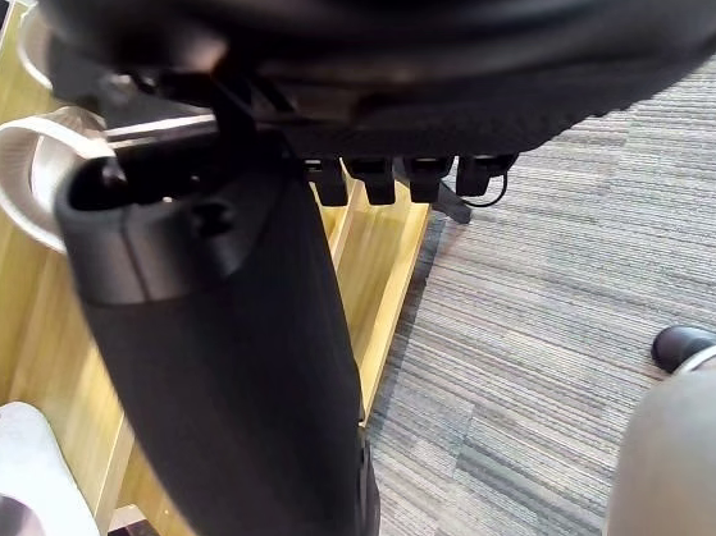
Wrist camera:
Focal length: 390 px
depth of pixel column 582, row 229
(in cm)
53.8 centimeters

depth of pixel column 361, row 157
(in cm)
7.6 centimeters

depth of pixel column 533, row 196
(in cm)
58.5 centimeters

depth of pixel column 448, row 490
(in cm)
59.7 centimeters

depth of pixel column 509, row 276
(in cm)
59.0 centimeters

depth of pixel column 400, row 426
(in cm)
66.1 centimeters

